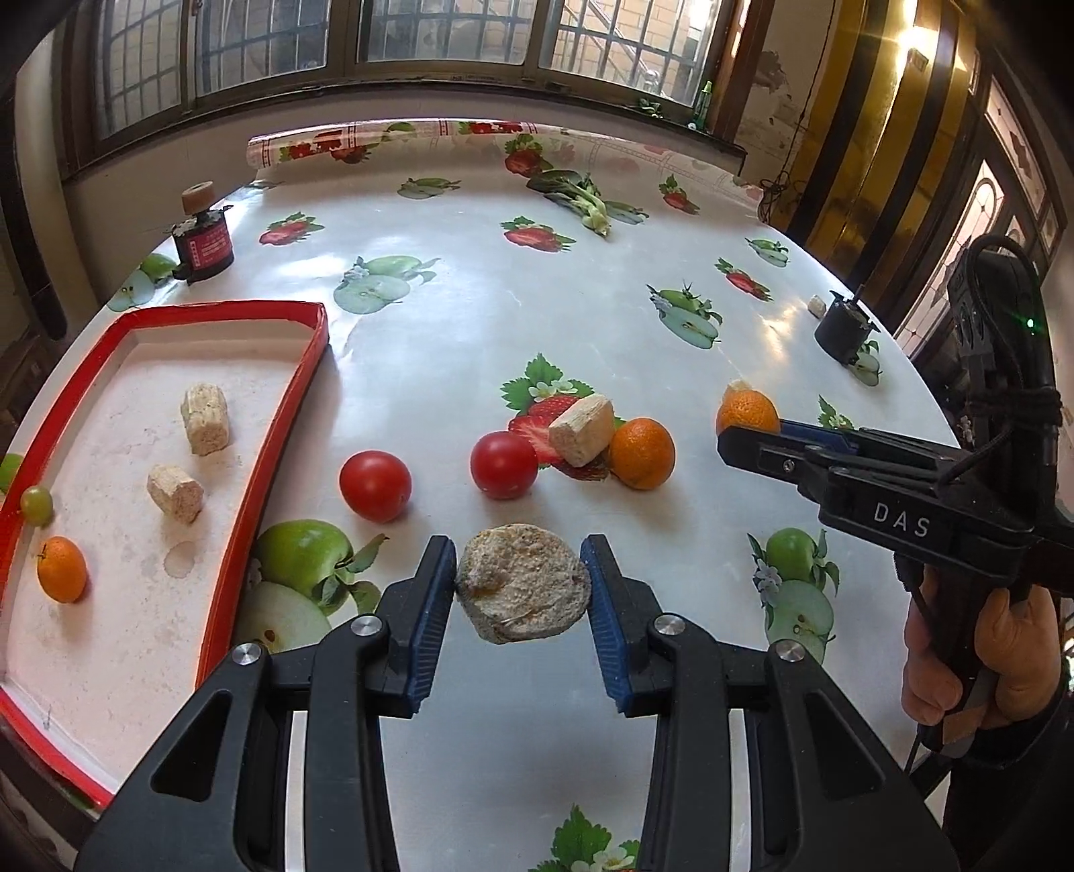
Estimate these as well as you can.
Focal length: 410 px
<question>Set the gripper width for the orange at x=643, y=449: how wide is it (centimetres)? Number only.</question>
<answer>3.5</answer>
<question>What's the z-distance of the green fruit at x=789, y=549 from the camera (centimetres)? Number only.</question>
<answer>20.4</answer>
<question>how far is the orange at x=643, y=449 from the green fruit at x=789, y=549 in real life
Give it in centimetres. Number only.</question>
<answer>11.9</answer>
